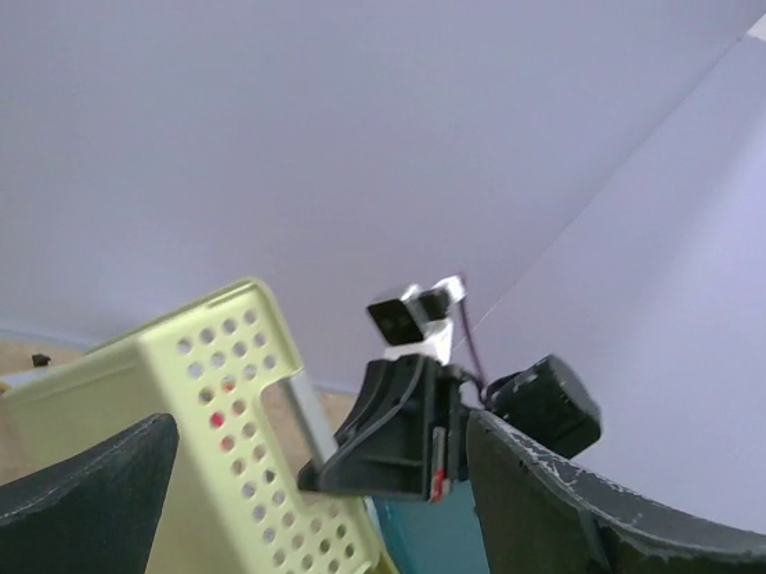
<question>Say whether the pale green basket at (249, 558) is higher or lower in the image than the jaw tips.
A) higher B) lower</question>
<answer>B)</answer>
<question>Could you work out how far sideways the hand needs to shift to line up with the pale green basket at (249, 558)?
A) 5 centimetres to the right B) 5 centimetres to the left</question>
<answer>B)</answer>
